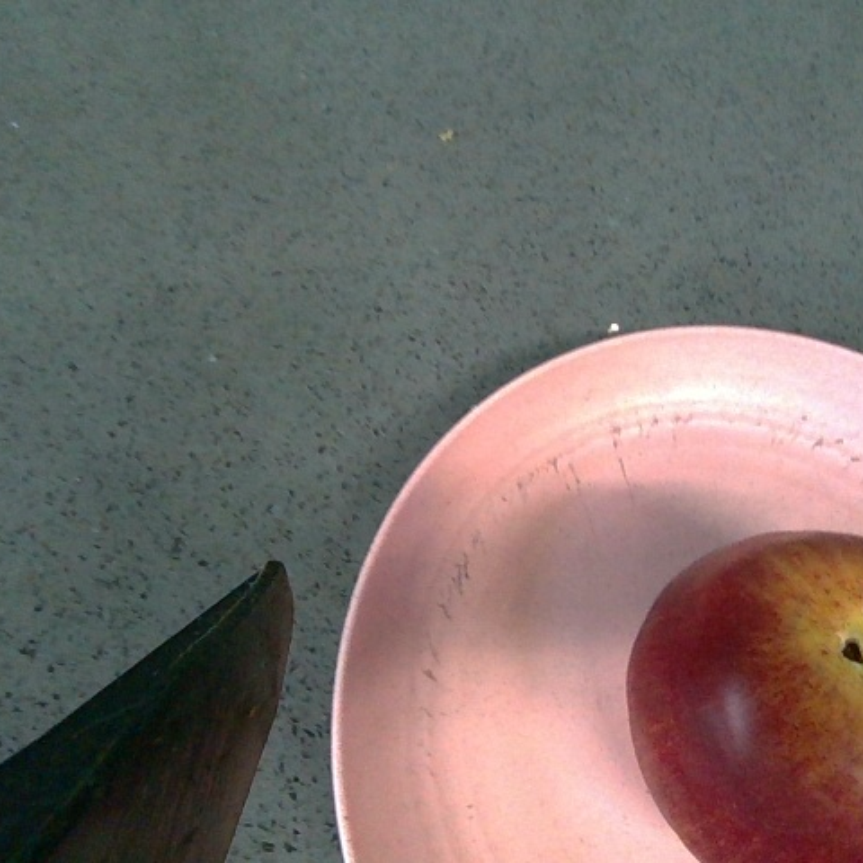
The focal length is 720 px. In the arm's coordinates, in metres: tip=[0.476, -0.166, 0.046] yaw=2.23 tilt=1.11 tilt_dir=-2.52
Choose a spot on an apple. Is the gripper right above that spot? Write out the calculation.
Apple: pixel (774, 759)
Spot straight below the gripper: (498, 744)
Error right in the image ≈ 0.044 m
Error up in the image ≈ -0.014 m
Image right, in the arm's axes = (cos(yaw), sin(yaw)) = (cos(2.23), sin(2.23)) = (-0.612, 0.790)
Image up, in the arm's axes = (-sin(yaw), cos(yaw)) = (-0.790, -0.612)
Move = error right * image right + error up * image up = 0.044 * (-0.612, 0.790) + (-0.014) * (-0.790, -0.612) = (-0.016, 0.043) m
Target = tip + move = (0.476, -0.166) + (-0.016, 0.043) = (0.460, -0.123) m
Length of the move = sqrt((-0.016)^2 + 0.043^2) = 0.046 m
Lined up (within 0.02 m)? 0.046 >= 0.02, so no
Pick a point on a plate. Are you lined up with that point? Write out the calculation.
Plate: pixel (655, 448)
Spot straight below the gripper: (498, 744)
Error right in the image ≈ 0.049 m
Error up in the image ≈ 0.091 m
Image right, in the arm's axes = (cos(yaw), sin(yaw)) = (cos(2.23), sin(2.23)) = (-0.612, 0.790)
Image up, in the arm's axes = (-sin(yaw), cos(yaw)) = (-0.790, -0.612)
Move = error right * image right + error up * image up = 0.049 * (-0.612, 0.790) + 0.091 * (-0.790, -0.612) = (-0.102, -0.017) m
Target = tip + move = (0.476, -0.166) + (-0.102, -0.017) = (0.374, -0.183) m
Length of the move = sqrt((-0.102)^2 + (-0.017)^2) = 0.103 m
Lined up (within 0.02 m)? 0.103 >= 0.02, so no
